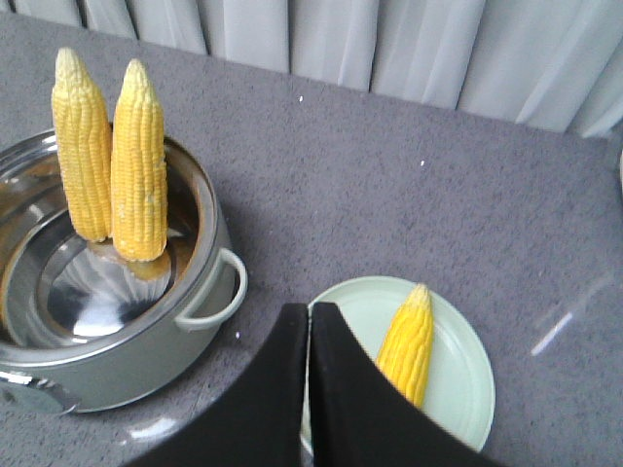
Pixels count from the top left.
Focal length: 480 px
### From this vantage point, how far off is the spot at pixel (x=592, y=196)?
60.1 cm

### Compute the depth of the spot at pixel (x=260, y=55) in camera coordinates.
71.0 cm

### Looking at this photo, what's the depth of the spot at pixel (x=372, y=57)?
66.2 cm

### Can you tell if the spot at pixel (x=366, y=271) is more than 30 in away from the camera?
no

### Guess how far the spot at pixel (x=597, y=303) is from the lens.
51.7 cm

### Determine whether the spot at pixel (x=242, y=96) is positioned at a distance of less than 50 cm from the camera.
no

